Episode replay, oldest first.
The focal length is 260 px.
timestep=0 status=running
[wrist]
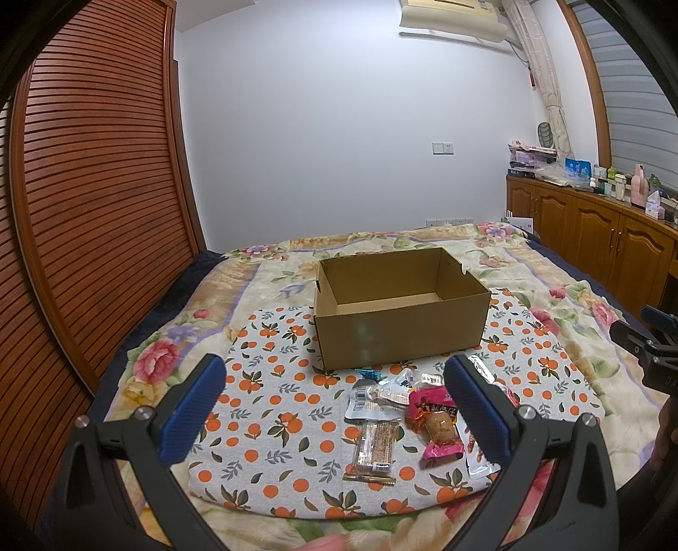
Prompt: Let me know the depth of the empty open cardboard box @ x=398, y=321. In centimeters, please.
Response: 40.9 cm

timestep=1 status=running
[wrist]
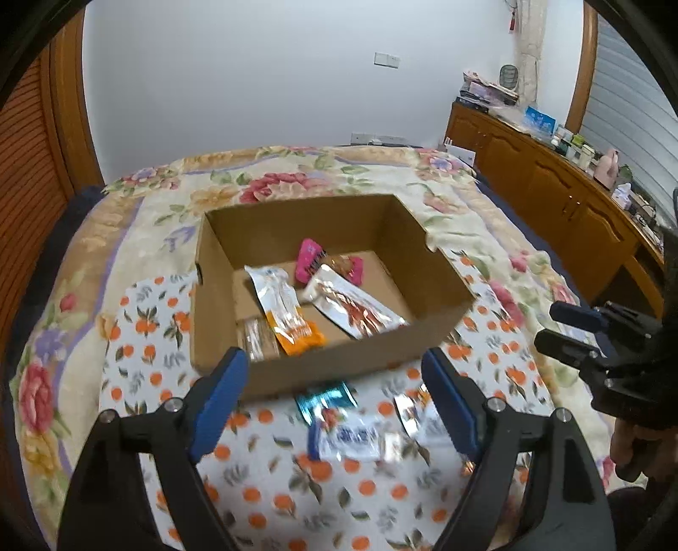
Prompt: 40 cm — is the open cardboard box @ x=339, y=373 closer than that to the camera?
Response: yes

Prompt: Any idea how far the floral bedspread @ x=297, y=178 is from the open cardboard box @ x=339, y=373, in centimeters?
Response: 62.9 cm

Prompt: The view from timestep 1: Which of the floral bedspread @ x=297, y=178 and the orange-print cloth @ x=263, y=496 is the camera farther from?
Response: the floral bedspread

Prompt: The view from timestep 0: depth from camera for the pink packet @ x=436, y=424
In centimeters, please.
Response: 29.4 cm

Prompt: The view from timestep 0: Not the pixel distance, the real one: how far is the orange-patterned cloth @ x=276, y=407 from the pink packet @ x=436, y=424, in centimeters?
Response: 25.4 cm

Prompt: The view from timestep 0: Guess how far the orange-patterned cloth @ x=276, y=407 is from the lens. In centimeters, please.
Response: 38.9 cm

